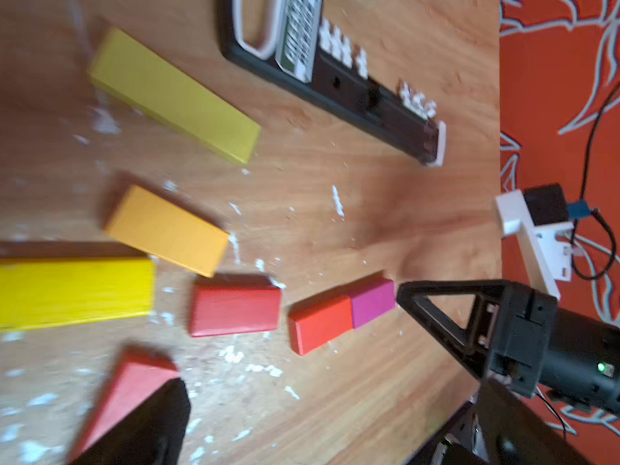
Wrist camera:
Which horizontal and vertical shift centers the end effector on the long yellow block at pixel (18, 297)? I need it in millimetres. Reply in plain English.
Move 141 millimeters left and 1 millimeter up.
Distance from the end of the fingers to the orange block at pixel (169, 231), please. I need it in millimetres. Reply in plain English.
129 millimeters away.
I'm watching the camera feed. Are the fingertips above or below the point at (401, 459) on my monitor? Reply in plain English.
The fingertips appear above the point at (401, 459) in the picture.
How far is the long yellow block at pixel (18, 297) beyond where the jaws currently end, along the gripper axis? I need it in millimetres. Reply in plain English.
43 millimeters along the approach axis.
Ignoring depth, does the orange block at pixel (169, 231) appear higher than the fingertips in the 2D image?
Yes.
